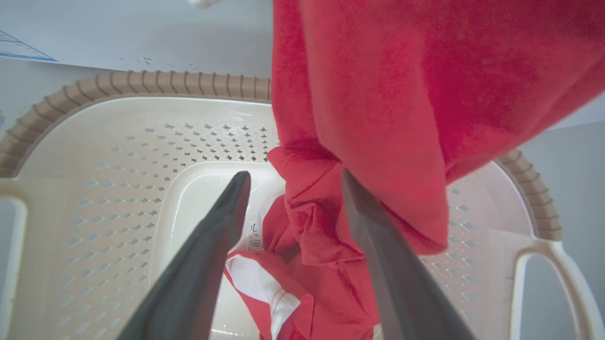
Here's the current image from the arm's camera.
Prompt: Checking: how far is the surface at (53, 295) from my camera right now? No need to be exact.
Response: 13 cm

